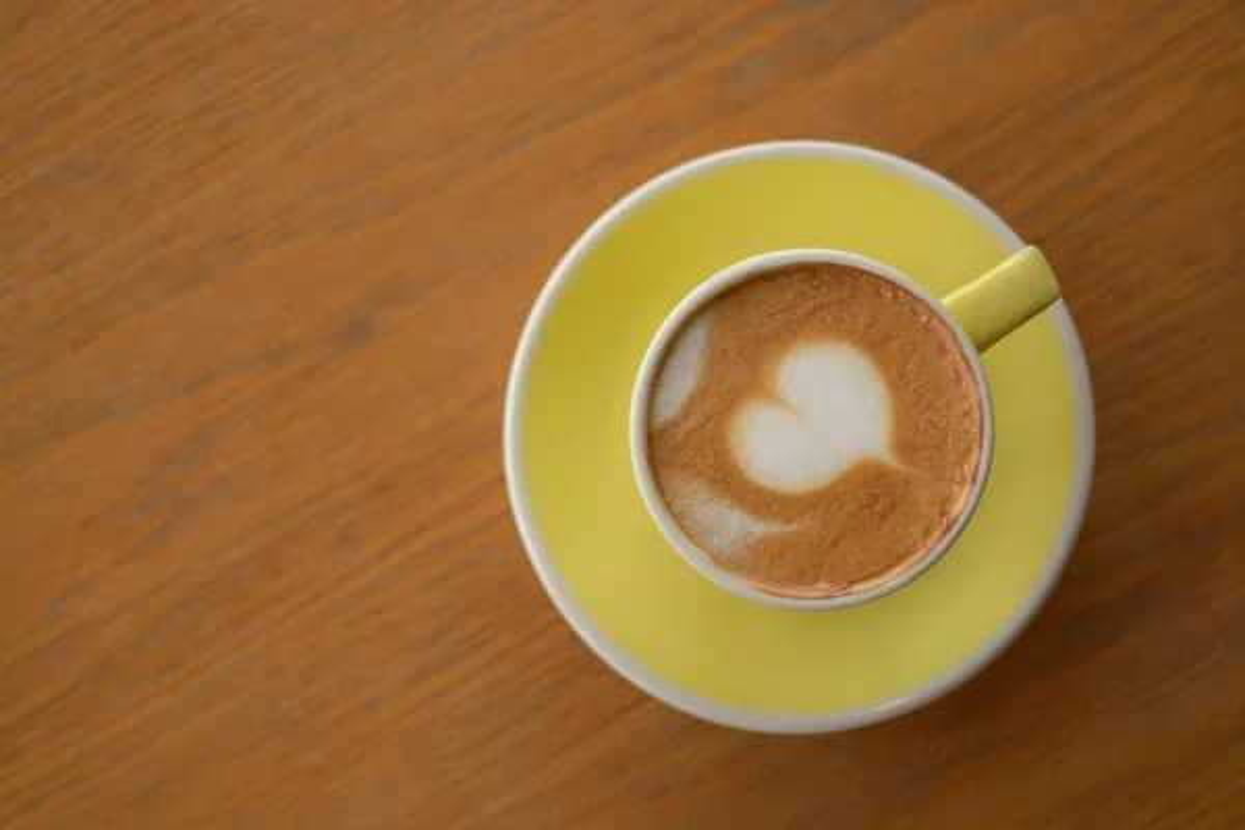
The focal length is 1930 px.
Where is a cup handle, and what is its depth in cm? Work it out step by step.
Location: (1003, 297)
Edge pixels: (961, 326), (1048, 266)
Size in pixels = √((1048 - 961)² + (326 - 266)²) = 106 px
Actual size ≈ 2.5 cm
Distance from the camera = focal length × actual size / size in pixels = 1930 × 2.5 / 106 = 45.5 cm
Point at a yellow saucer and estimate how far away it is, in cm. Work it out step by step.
Location: (631, 548)
Edge pixels: (635, 191), (922, 702)
Size in pixels = √((922 - 635)² + (702 - 191)²) = 586 px
Actual size ≈ 14.9 cm
Distance from the camera = focal length × actual size / size in pixels = 1930 × 14.9 / 586 = 49.1 cm
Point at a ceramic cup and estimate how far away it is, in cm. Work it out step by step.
Location: (955, 310)
Edge pixels: (644, 501), (1050, 272)
Size in pixels = √((1050 - 644)² + (501 - 272)²) = 466 px
Actual size ≈ 11.1 cm
Distance from the camera = focal length × actual size / size in pixels = 1930 × 11.1 / 466 = 46.0 cm
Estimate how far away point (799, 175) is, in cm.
49.0
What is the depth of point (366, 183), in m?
0.530
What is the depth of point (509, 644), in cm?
53.0
